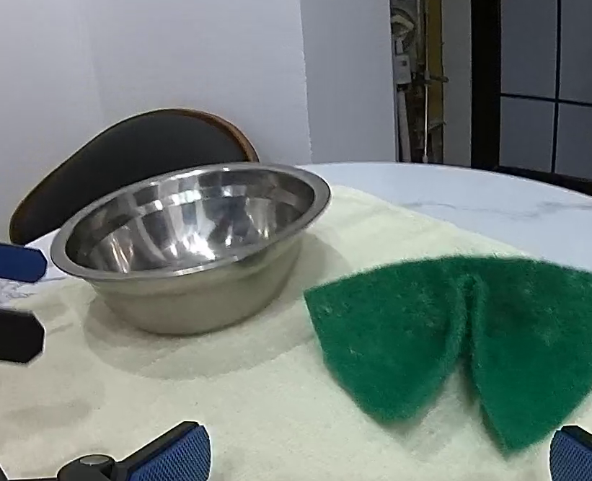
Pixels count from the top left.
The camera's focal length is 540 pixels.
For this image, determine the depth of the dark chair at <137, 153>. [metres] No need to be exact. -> The dark chair at <137, 153> sits about 0.78 metres away.
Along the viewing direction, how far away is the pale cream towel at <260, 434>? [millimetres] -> Looks like 204 millimetres.
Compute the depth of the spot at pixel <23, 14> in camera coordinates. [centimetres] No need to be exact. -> 78 centimetres or so.
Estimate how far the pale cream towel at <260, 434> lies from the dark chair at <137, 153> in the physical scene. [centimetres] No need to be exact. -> Roughly 66 centimetres.
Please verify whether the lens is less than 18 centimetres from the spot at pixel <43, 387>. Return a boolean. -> False
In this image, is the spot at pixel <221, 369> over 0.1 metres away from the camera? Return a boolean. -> True
